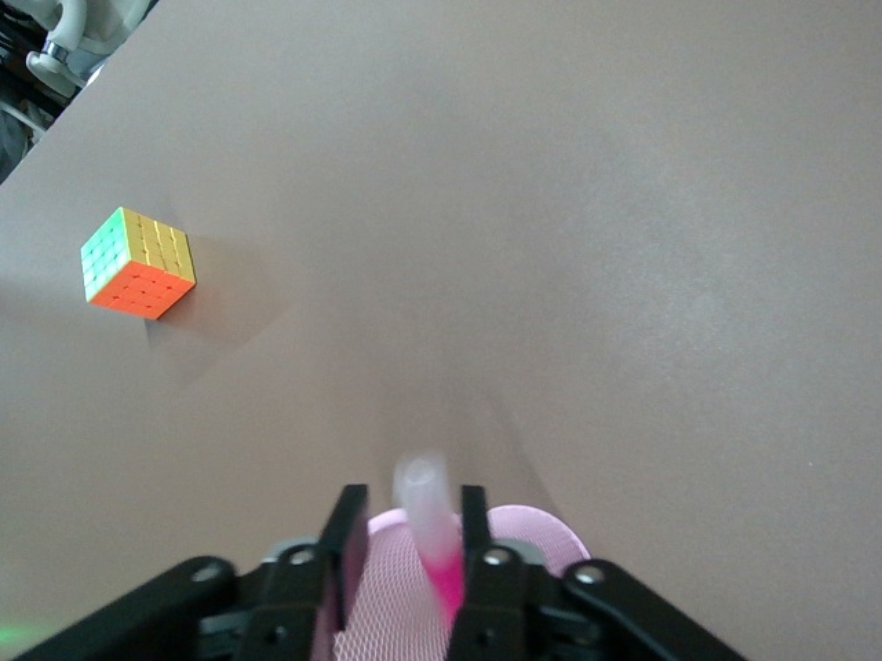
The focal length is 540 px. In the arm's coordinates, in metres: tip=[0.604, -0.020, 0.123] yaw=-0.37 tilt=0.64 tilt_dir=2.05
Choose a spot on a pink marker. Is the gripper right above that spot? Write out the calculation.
Pink marker: at (430, 529)
Where the gripper would land: (455, 534)
Gap right in the picture ~ -0.006 m
Gap up in the picture ~ 0.002 m
Picture right, in the arm's axes = (cos(yaw), sin(yaw)) = (cos(-0.37), sin(-0.37)) = (0.932, -0.362)
Picture up, in the arm's axes = (-sin(yaw), cos(yaw)) = (0.362, 0.932)
Move = gap right * picture right + gap up * picture up = -0.006 * (0.932, -0.362) + 0.002 * (0.362, 0.932) = (-0.005, 0.004) m
Target = tip + move = (0.604, -0.020) + (-0.005, 0.004) = (0.599, -0.016) m
Distance to move = sqrt((-0.005)**2 + 0.004**2) = 0.006 m
Lined up (within 0.02 m)? 0.006 < 0.02, so yes
